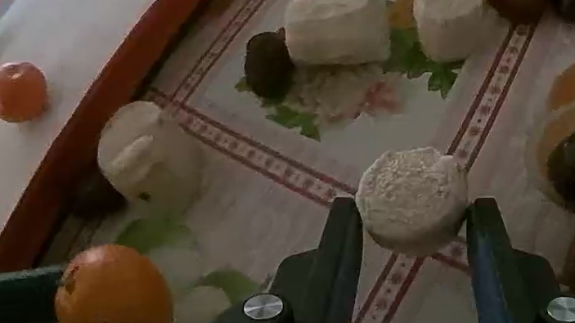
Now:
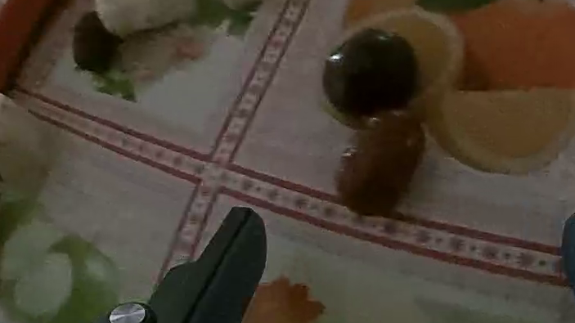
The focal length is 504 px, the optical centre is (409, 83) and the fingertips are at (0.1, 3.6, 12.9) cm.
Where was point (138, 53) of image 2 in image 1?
[319, 87]
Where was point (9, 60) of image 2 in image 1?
[150, 62]
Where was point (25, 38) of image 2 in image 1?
[169, 40]
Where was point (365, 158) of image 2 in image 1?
out of view
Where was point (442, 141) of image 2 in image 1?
out of view
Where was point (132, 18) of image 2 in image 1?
[323, 53]
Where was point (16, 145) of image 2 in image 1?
[170, 166]
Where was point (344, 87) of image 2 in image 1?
[570, 175]
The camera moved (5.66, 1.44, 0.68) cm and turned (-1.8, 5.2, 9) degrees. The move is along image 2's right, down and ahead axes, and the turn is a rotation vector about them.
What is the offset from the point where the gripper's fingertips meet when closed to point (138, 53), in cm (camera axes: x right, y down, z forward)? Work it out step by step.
Same point in image 1: (319, 87)
Lens distortion: too large to triangulate
Depth ≈ 18.0 cm
Right of the camera ≈ -10.8 cm
Down from the camera ≈ -1.2 cm
Offset = (right, down, depth) - fingertips = (-10.8, -1.2, 18.0) - (0.1, 3.6, 12.9) = (-10.9, -4.8, 5.1) cm
Between the fingers? no
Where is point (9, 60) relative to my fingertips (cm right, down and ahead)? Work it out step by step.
Same point in image 1: (150, 62)
Lens distortion: too large to triangulate
Depth ≈ 18.1 cm
Right of the camera ≈ -18.7 cm
Down from the camera ≈ -1.1 cm
Offset = (right, down, depth) - fingertips = (-18.7, -1.1, 18.1) - (0.1, 3.6, 12.9) = (-18.8, -4.7, 5.2) cm
Between the fingers? no
